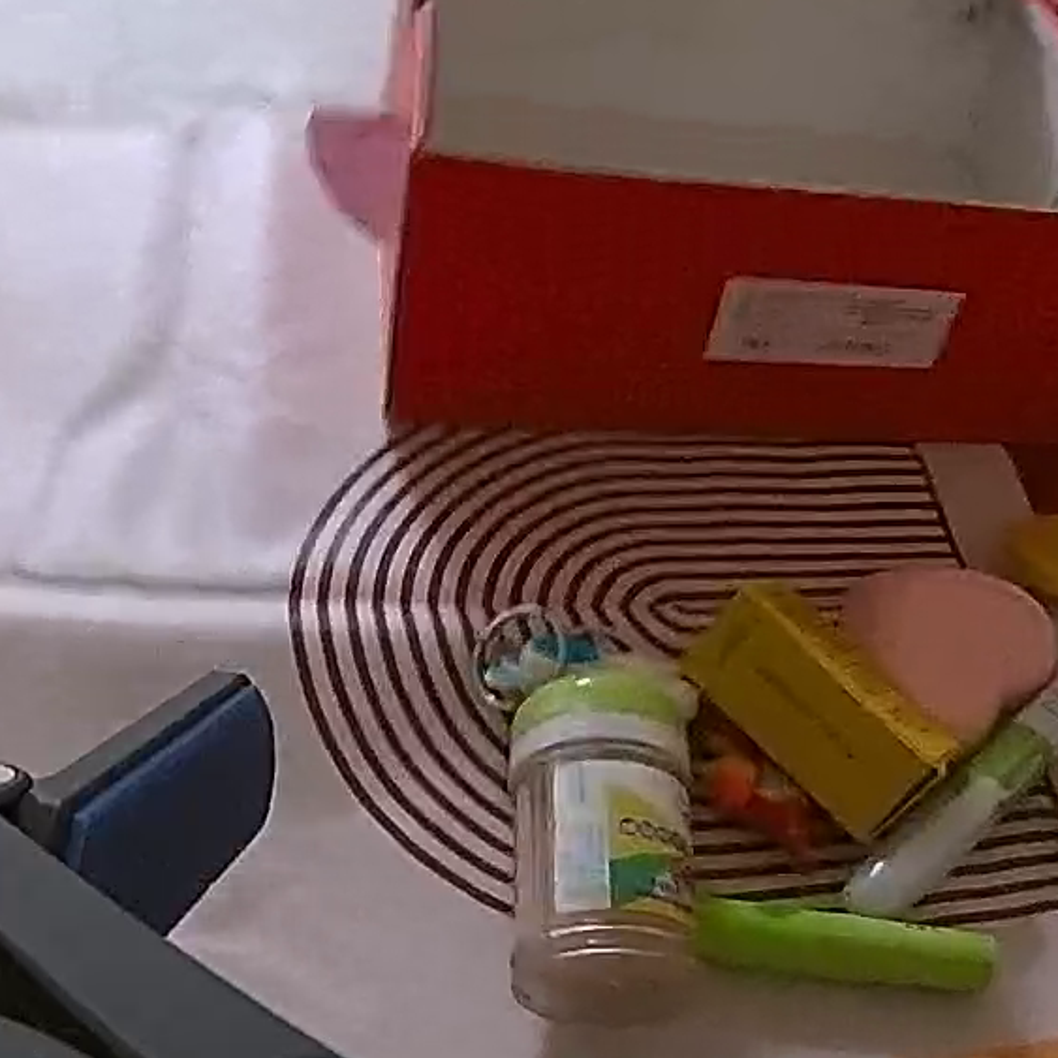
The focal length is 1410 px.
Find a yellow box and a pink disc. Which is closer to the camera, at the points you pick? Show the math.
Yellow box: pixel (818, 709), depth ≈ 36.1 cm
Pink disc: pixel (953, 630), depth ≈ 40.4 cm
Compare the depths: 36.1 < 40.4
Answer: yellow box
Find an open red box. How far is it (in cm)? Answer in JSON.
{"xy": [809, 207], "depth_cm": 42.0}
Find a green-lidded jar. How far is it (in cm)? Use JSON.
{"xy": [606, 837], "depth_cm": 30.7}
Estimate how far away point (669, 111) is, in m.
0.633
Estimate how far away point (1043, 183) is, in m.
0.595
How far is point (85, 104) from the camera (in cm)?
55.9
